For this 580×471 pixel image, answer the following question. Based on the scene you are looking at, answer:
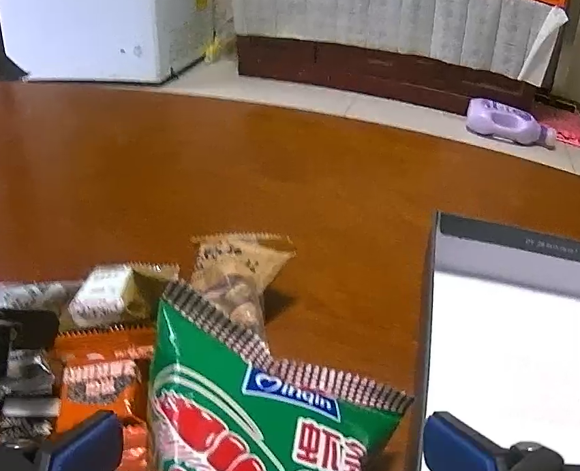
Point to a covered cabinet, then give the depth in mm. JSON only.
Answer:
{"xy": [396, 12], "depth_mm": 1631}

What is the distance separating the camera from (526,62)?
1.527 metres

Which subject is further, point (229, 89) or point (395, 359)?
point (229, 89)

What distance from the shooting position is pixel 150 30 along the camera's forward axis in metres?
1.772

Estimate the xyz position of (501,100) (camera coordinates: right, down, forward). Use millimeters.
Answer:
(760, -500, 1670)

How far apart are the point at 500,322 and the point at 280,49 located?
180.1 centimetres

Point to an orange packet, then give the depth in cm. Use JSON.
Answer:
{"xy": [99, 376], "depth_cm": 22.8}

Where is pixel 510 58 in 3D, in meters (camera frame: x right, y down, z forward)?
(0.760, -0.628, 1.560)

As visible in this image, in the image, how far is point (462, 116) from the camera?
1.768 m

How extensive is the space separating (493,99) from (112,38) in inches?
57.70

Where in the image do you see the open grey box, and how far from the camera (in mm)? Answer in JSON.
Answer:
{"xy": [546, 359], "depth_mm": 255}

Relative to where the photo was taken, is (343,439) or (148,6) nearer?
(343,439)

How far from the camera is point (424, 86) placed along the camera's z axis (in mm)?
1765

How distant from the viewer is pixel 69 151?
452mm

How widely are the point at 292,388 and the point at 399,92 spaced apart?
180.3 centimetres

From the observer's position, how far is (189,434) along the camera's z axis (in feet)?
0.457

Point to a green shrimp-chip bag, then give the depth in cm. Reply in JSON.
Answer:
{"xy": [266, 441], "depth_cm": 14.4}

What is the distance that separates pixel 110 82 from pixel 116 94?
1.595m

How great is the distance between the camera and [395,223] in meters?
0.363

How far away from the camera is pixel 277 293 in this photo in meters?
0.300

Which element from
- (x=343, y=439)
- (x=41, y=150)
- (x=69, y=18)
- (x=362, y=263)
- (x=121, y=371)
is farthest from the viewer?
(x=69, y=18)
